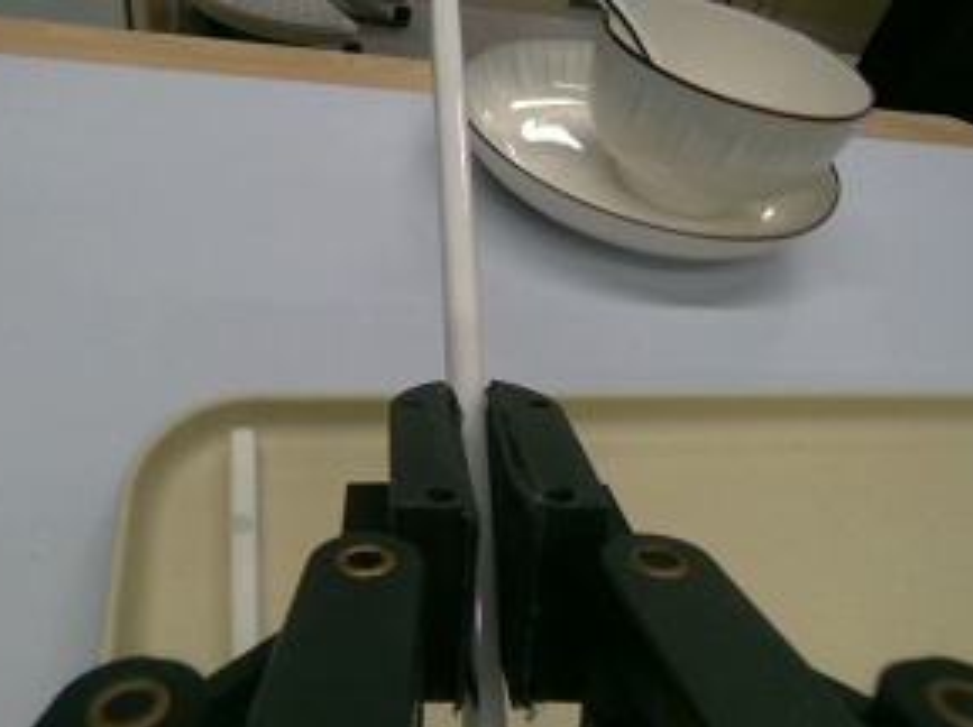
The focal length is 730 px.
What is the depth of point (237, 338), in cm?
24.4
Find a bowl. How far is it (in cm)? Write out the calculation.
Pixel: (728, 119)
Edges: (595, 73), (838, 154)
Apparent span = sqrt((838 - 595)**2 + (154 - 73)**2) = 256 px
Physical span ~ 10.0 cm
Distance = focal length * physical span / apparent span = 730 * 10.0 / 256 = 28.5 cm
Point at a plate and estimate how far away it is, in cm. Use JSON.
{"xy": [540, 149], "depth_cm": 35.3}
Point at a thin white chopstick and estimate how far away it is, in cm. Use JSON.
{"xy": [486, 718], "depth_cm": 8.6}
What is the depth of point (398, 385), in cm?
24.0
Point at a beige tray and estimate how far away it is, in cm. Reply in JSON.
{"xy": [897, 513], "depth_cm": 23.3}
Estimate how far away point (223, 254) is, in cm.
27.3
